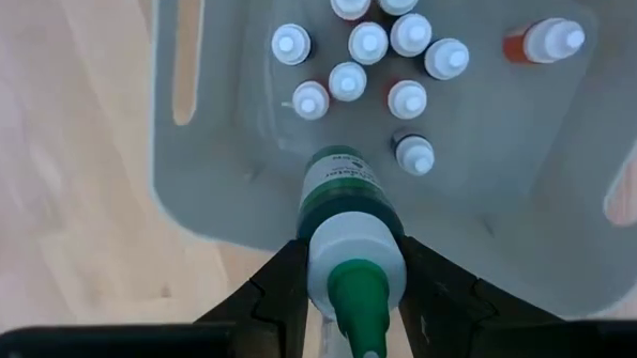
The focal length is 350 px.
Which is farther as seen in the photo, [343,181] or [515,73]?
[515,73]

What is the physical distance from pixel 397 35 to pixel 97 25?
0.169 m

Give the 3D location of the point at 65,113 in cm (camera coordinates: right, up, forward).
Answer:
(-16.0, 4.1, 21.6)

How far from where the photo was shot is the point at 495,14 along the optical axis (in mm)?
177

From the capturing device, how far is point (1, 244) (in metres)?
0.255

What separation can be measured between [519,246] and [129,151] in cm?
23.7

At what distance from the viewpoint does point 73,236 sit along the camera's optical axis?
0.247m

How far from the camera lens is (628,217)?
20.9 centimetres

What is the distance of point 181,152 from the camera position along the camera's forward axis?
5.82 inches

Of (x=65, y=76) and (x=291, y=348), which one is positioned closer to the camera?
(x=291, y=348)

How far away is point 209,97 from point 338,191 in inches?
4.17

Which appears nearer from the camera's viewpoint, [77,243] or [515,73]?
[515,73]

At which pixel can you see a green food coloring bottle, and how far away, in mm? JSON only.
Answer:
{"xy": [350, 219], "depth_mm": 99}

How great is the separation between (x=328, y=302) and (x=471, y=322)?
1.62 inches

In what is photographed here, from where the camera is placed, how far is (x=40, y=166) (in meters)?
0.230

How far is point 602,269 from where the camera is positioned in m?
0.144

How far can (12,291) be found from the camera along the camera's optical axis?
0.269 m

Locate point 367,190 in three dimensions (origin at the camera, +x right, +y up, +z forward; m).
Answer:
(0.016, -0.004, 0.116)
